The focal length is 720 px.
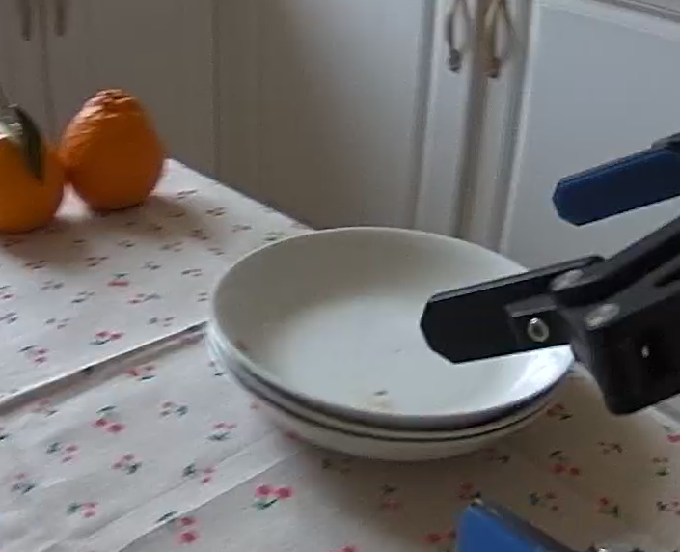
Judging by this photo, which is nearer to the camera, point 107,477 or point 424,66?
point 107,477

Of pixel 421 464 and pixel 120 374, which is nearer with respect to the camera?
pixel 421 464

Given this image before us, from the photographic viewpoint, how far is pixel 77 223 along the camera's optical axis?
1.718ft

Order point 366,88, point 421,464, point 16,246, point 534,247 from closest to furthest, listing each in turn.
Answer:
point 421,464 < point 16,246 < point 534,247 < point 366,88

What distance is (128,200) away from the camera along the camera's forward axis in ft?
1.78

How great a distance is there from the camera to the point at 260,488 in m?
0.30

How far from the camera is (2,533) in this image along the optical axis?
0.25m

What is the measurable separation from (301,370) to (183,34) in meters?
1.18

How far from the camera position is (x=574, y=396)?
0.38m

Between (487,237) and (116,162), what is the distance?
70.9 cm

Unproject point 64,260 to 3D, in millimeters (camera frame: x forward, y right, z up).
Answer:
(470, -189, 13)

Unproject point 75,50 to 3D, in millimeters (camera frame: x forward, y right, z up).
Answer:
(1223, -474, 426)

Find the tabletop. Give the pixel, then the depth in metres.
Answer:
[138, 457], 0.306 metres

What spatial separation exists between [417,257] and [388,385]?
3.81 inches

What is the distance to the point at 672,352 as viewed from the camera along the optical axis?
13.4 centimetres

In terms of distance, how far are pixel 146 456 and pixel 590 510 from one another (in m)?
0.20

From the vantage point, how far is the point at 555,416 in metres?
0.36

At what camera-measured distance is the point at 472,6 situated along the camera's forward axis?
977 millimetres
